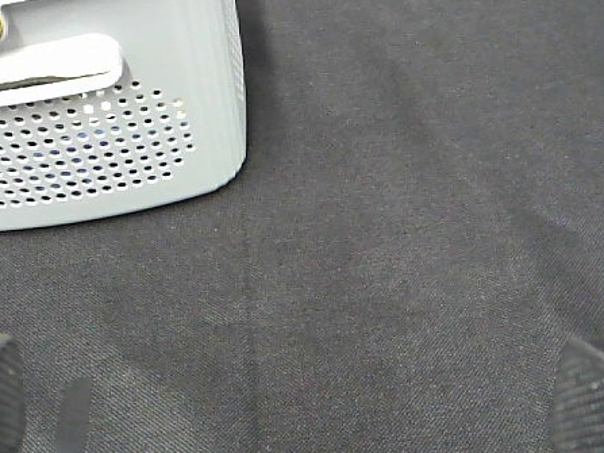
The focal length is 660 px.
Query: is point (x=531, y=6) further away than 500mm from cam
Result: Yes
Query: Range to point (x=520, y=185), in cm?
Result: Around 46.7cm.
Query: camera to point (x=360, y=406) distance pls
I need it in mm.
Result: That's 377mm.
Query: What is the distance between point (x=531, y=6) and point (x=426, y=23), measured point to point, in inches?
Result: About 3.7in.
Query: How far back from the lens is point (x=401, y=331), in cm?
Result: Approximately 40.3cm.
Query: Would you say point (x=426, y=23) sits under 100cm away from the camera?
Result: Yes
